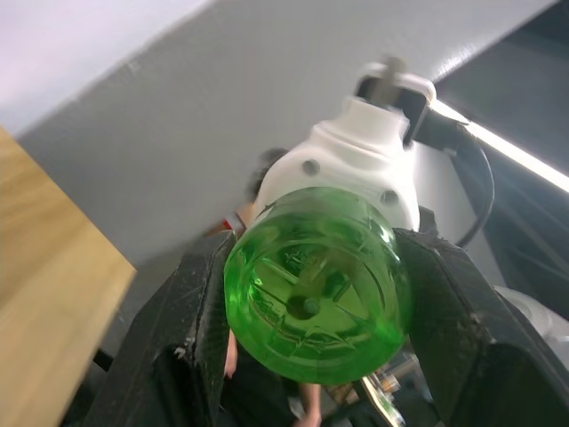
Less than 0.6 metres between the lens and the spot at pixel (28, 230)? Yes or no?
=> Yes
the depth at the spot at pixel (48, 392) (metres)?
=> 0.308 metres
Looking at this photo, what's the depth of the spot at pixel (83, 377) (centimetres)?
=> 38.4 centimetres
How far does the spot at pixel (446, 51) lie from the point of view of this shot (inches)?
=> 29.4 inches
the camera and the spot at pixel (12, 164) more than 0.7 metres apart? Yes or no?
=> No
